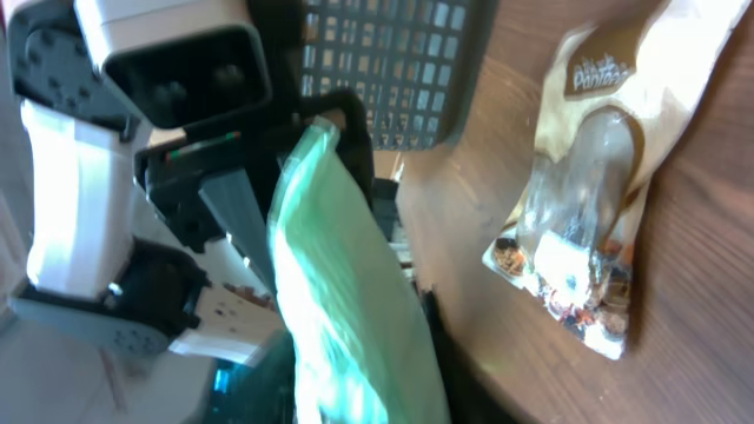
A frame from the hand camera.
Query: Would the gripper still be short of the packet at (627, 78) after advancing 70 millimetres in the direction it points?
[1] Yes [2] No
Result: [1]
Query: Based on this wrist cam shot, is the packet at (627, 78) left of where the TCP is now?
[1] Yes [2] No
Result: [2]
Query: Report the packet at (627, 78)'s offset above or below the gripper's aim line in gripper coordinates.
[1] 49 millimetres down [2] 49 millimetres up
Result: [2]
